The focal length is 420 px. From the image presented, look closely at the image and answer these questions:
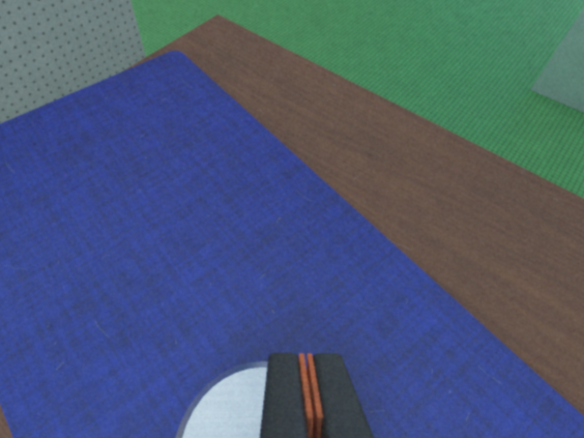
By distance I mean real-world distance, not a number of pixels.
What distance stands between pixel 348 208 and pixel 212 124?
14.0 centimetres

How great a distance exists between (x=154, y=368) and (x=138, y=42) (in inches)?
21.32

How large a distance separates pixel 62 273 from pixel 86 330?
0.046 meters

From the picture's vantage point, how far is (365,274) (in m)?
0.286

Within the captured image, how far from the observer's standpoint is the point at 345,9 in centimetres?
199.7

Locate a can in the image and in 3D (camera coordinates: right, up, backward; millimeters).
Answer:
[223, 426], at (-33, -98, -200)

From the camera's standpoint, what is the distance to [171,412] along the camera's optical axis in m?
0.233

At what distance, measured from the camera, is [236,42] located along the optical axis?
42.8cm

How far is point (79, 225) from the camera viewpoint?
0.295 meters

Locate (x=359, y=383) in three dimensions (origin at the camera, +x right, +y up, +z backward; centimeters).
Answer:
(3.9, -9.5, -24.8)

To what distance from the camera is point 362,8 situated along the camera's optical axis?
2.008 m

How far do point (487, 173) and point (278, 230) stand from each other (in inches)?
7.08

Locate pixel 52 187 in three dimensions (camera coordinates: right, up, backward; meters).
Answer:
(-0.186, 0.024, -0.312)

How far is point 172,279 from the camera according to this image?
27.6 cm

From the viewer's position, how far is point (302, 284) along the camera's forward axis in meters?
0.280
